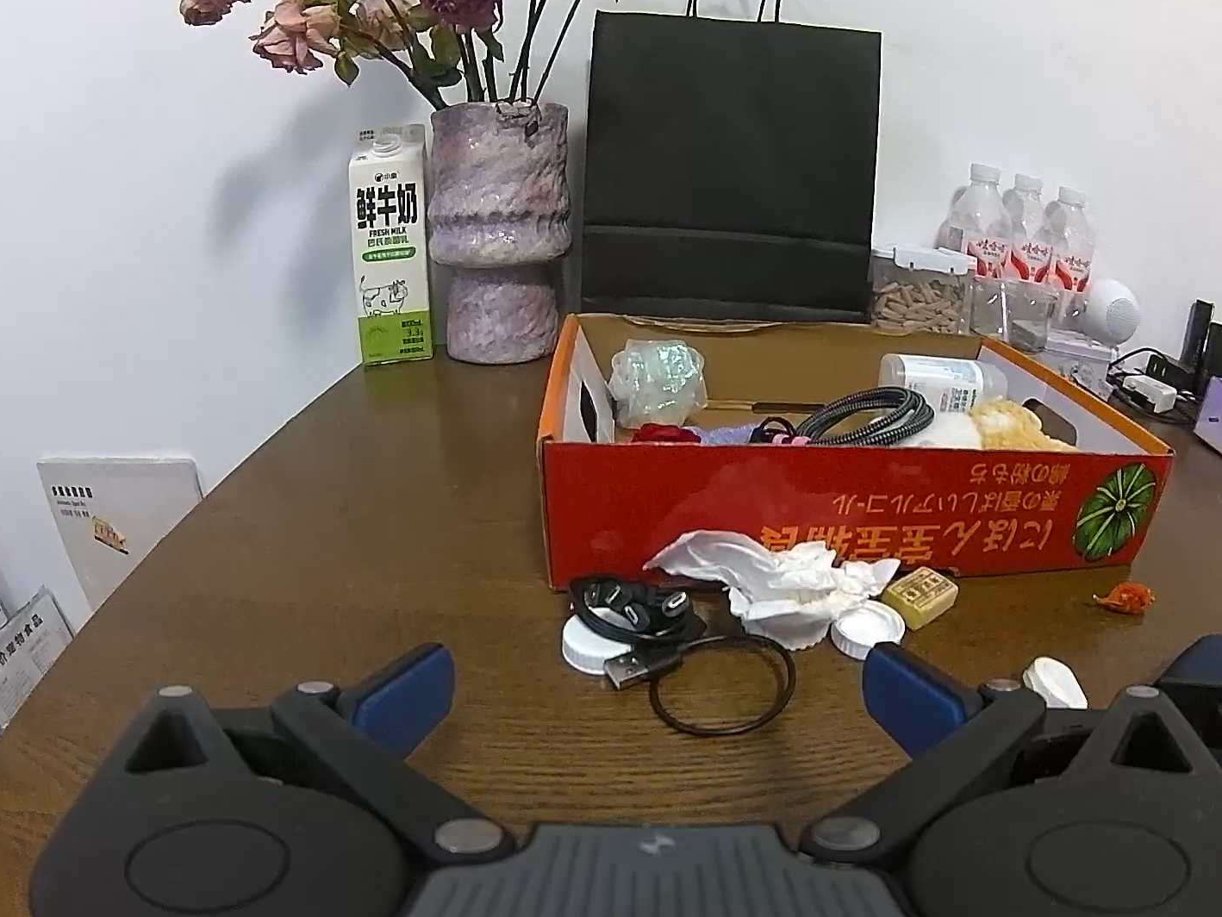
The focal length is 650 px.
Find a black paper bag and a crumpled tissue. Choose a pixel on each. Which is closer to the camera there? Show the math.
Black paper bag: at (730, 180), depth ≈ 51.2 cm
Crumpled tissue: at (777, 577), depth ≈ 22.9 cm
Compare the depths: 22.9 < 51.2
Answer: crumpled tissue
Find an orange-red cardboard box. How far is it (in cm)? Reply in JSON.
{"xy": [838, 508], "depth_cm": 26.2}
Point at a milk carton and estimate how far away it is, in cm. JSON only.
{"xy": [391, 249], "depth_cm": 54.2}
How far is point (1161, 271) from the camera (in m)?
0.63
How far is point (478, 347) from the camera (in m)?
0.57
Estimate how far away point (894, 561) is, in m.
0.25
